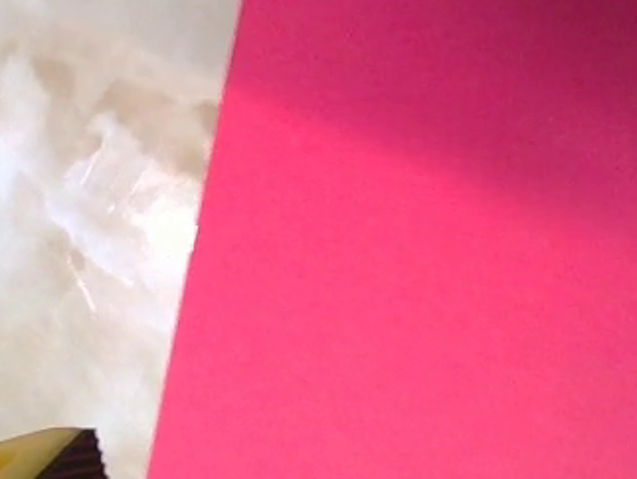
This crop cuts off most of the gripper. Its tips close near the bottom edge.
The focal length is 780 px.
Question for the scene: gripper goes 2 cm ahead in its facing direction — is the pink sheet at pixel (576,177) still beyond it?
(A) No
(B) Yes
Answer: (B)
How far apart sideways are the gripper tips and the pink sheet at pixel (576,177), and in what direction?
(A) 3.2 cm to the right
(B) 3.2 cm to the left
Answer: (A)
